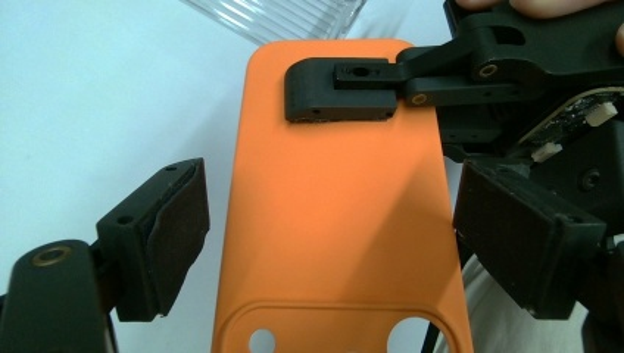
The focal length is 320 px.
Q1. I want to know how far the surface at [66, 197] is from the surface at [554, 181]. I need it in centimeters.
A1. about 24.2cm

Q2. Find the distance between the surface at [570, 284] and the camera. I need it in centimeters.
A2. about 6.1cm

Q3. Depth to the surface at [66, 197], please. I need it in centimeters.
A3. about 18.1cm

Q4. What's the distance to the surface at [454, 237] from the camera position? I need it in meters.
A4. about 0.090m

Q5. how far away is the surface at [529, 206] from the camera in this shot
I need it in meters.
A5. about 0.064m

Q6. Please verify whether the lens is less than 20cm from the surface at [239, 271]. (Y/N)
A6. Y

